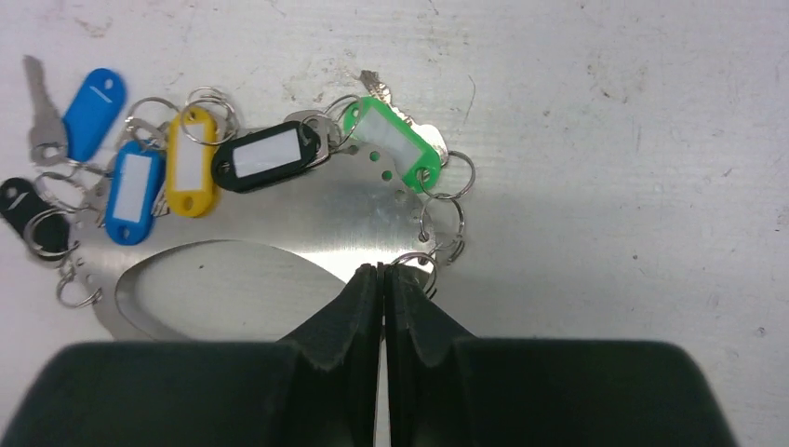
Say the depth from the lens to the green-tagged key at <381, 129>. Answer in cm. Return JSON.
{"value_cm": 17.0}

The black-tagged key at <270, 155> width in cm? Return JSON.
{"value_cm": 2.2}

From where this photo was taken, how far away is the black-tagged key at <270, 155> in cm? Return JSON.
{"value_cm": 16.9}

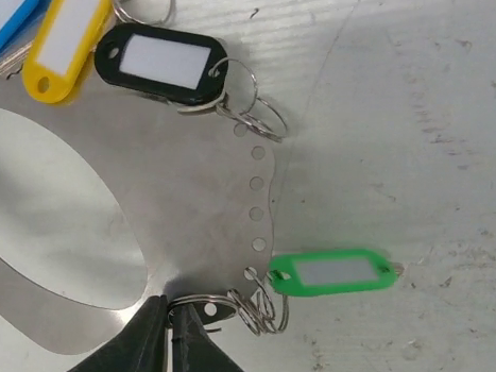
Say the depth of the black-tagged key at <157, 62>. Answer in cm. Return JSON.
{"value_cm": 14.9}

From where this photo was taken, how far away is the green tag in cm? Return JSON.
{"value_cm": 16.6}

